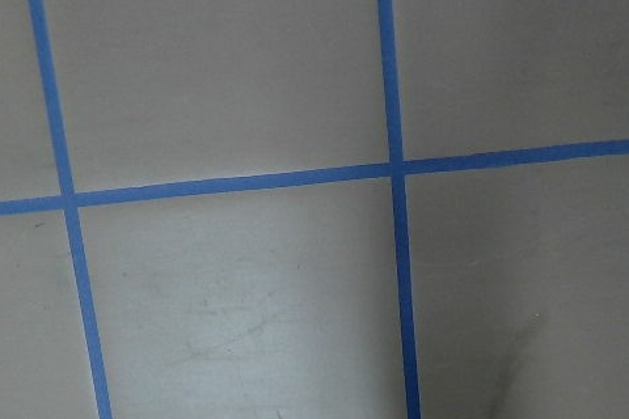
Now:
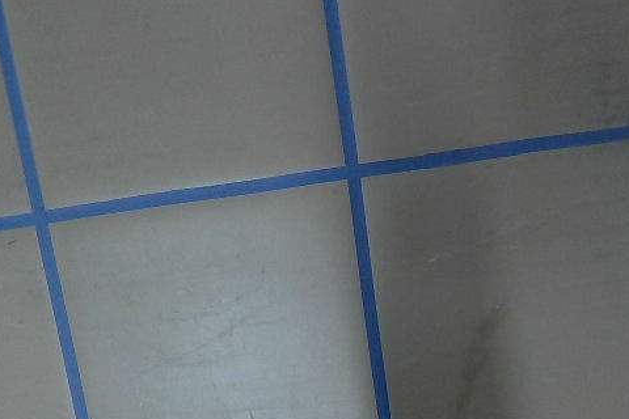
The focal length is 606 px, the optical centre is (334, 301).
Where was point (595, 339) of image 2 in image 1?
out of view
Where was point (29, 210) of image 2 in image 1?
[58, 192]
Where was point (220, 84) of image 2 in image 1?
[264, 71]
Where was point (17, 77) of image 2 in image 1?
[51, 53]
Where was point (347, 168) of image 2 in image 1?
[392, 164]
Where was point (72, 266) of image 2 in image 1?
[101, 253]
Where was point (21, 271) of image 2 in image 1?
[47, 256]
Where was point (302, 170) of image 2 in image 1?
[344, 165]
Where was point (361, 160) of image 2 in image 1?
[406, 157]
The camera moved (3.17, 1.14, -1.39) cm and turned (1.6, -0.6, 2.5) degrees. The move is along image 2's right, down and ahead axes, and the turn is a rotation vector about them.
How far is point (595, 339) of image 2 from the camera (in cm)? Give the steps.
Match in image 1: out of view, so can't triangulate
Depth: about 47.6 cm
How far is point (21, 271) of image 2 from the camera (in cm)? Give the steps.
Match in image 1: (47, 256)
Lens distortion: small
With the camera's turn undone = (47, 256) rotated by (-1.6, 0.6, -2.5) degrees = (54, 285)
Disparity in x = 54 - 21 = 33 px
Pixels from centre = 54 - 334 = -280 px
Depth = (focal length * move right - pixels from centre * move ahead) / disparity = (606 * 3.17 - (-280) * (-1.39)) / 33 = (1921.02 - 389.2) / 33 = 1531.82 / 33 = 46.4 cm
